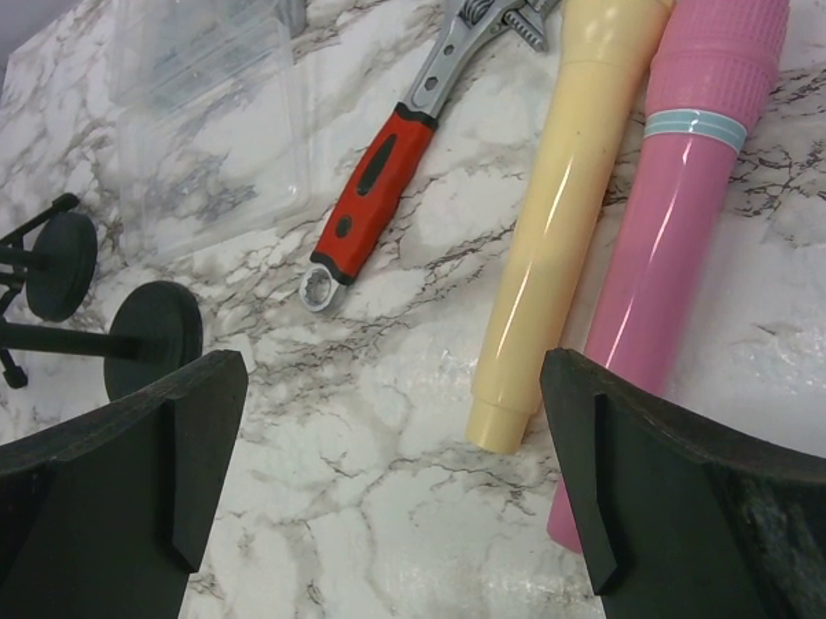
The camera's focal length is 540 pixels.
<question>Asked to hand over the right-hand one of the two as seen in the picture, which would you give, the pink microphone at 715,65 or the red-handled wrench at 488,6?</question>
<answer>The pink microphone</answer>
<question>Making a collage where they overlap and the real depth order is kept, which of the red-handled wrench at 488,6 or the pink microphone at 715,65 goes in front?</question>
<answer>The pink microphone</answer>
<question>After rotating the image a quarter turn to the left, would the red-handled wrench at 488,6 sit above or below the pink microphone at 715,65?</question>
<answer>Below</answer>
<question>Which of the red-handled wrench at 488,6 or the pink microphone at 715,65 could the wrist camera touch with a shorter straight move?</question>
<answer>The pink microphone</answer>
